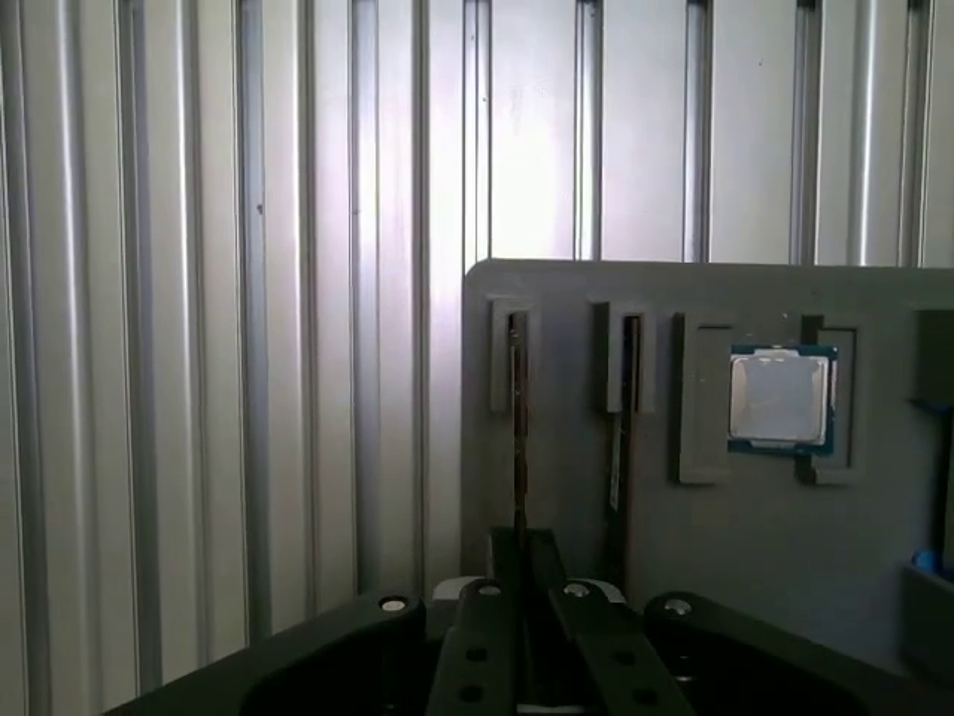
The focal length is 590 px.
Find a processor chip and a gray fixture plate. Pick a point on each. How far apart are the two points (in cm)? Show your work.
Processor chip: at (783, 384), depth ~ 19.7 cm
Gray fixture plate: at (807, 552), depth ~ 21.0 cm
Gap across the image ~ 6.3 cm
Depth gap = 21.0 - 19.7 = 1.3 cm
Total distance = sqrt(gap across the image**2 + depth gap**2) = sqrt(6.3**2 + 1.3**2) = 6.4 cm
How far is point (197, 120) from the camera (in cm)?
20.3
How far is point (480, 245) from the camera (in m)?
0.208
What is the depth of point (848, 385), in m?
0.198
